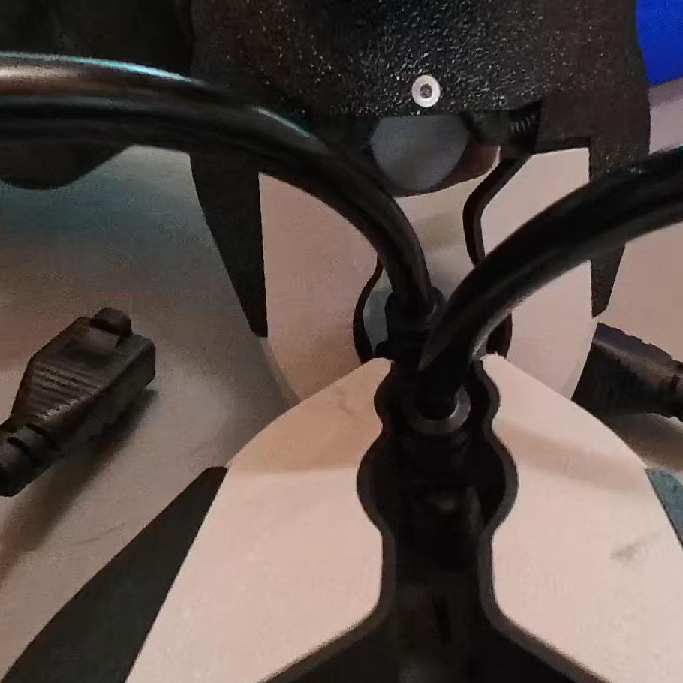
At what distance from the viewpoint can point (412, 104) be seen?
0.129 meters

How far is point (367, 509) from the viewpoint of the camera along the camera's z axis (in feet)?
0.281

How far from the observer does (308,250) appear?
0.470 feet

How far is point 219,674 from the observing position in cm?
6.5

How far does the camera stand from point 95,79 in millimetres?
71

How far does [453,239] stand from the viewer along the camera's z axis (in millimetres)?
266

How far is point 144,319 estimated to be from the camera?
26.5 cm
